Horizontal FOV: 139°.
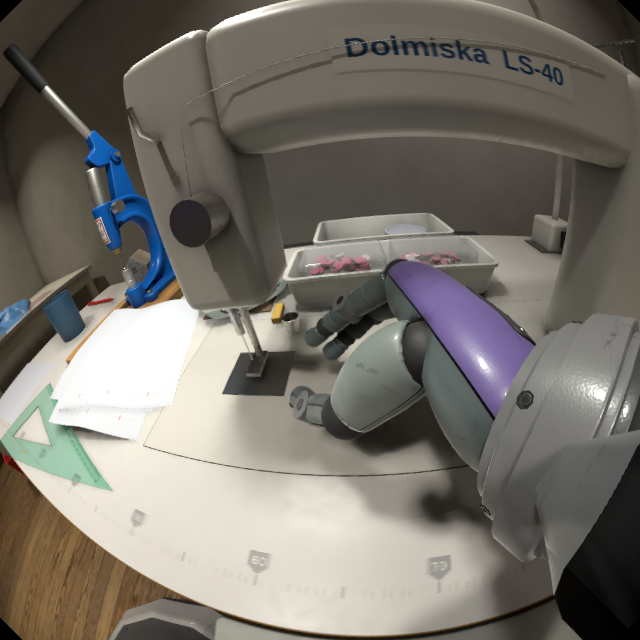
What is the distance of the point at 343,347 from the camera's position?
18.4 cm

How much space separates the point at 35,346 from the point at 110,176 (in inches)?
95.21

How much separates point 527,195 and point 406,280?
1.30 meters

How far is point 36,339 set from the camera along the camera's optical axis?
1.33 metres

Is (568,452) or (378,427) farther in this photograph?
(378,427)

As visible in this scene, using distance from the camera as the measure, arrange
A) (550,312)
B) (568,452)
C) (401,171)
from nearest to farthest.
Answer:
1. (568,452)
2. (550,312)
3. (401,171)

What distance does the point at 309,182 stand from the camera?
3.196 ft

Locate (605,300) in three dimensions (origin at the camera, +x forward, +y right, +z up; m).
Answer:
(0.115, 0.218, 0.015)

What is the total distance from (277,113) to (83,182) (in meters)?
1.80

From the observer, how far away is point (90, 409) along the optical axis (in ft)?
0.63

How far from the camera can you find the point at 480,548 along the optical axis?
0.282ft

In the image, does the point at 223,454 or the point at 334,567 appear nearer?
the point at 334,567

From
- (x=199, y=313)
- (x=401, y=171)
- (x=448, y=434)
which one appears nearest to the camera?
(x=448, y=434)

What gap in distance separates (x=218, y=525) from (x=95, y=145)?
0.51 meters

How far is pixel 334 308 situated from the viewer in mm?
162

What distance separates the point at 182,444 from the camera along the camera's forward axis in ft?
0.58

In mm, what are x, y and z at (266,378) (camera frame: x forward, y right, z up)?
(229, -48, -52)

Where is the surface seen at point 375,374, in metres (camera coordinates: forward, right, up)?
(0.083, 0.018, -0.018)

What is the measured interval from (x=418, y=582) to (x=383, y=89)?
23.6 cm

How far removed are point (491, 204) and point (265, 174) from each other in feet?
3.84

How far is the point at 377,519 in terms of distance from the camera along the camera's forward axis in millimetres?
118

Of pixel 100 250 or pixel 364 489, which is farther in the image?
pixel 100 250

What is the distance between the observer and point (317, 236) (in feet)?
1.27
